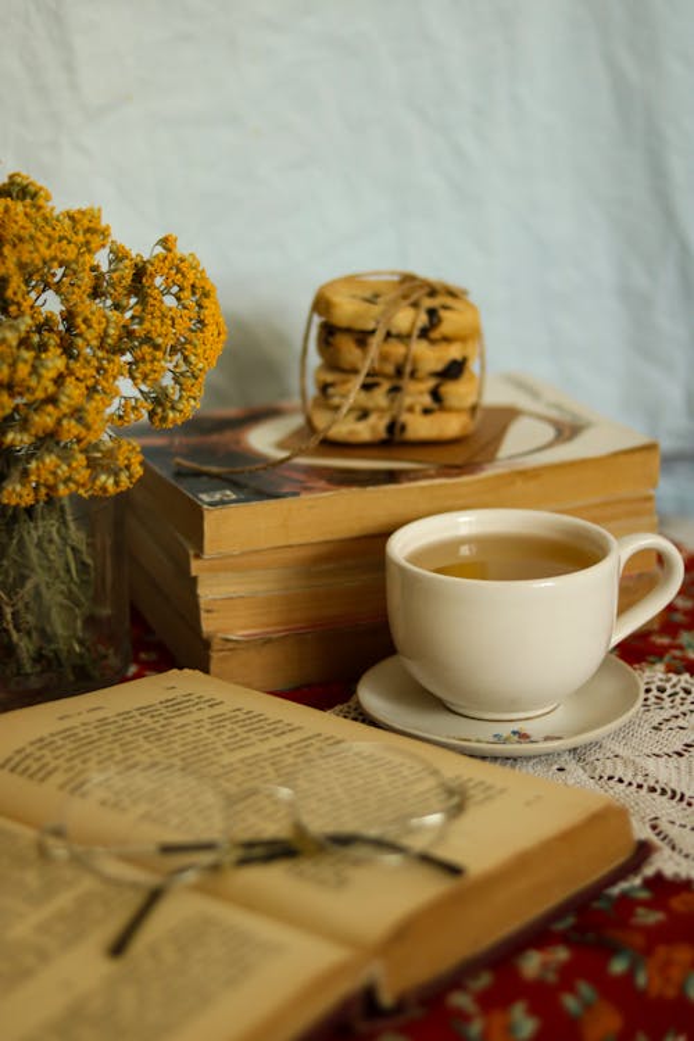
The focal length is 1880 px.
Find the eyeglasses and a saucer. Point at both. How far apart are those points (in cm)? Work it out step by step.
Eyeglasses: pixel (251, 821), depth ≈ 62.0 cm
Saucer: pixel (496, 734), depth ≈ 72.0 cm
Gap in the image plane ≈ 9.0 cm
Depth gap = 72.0 − 62.0 = 10.0 cm
Distance = √(gap in the image plane² + depth gap²) = √(9.0² + 10.0²) = 13.5 cm
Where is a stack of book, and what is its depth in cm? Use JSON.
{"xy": [336, 523], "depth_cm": 78.1}
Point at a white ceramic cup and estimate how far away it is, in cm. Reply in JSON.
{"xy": [514, 615], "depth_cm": 70.0}
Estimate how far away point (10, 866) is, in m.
0.605
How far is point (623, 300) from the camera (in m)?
1.082
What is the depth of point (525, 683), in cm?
71.2
